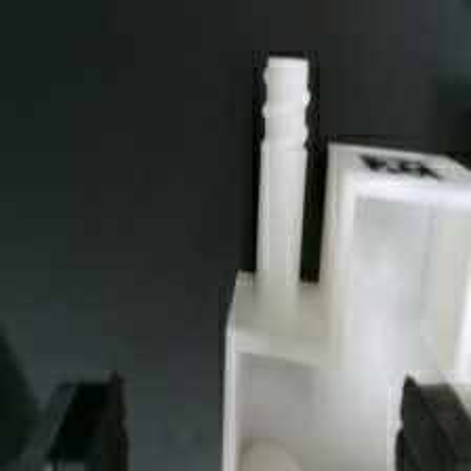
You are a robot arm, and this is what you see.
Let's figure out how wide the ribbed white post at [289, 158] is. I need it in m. Somewhere near 0.013 metres.
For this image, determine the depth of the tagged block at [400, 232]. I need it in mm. I'd say 120 millimetres.
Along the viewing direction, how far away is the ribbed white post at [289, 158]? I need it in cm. Roughly 10.2 centimetres.
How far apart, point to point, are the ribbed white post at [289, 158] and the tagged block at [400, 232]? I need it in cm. 4.8 centimetres
